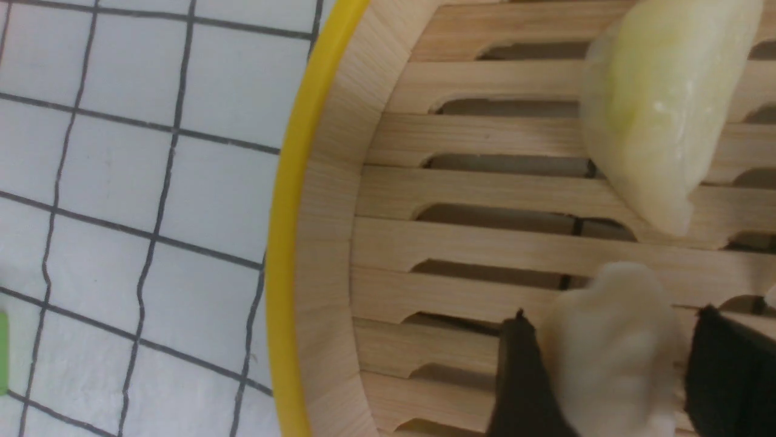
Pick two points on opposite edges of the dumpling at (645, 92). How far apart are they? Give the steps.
True size ≈ 2.9 cm
Endpoints: (584, 71), (725, 120)
Size in the image = √((725 - 584)² + (120 - 71)²) = 149 px
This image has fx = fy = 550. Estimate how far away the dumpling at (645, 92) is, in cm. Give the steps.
Distance from the camera = focal length × true size / size in the image = 550 × 2.9 / 149 = 10.7 cm
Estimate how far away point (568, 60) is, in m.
0.127
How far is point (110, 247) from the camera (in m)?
0.217
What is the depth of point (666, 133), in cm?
10.7
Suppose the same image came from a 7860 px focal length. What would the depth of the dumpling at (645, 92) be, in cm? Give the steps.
Distance from the camera = focal length × true size / size in the image = 7860 × 2.9 / 149 = 153.0 cm
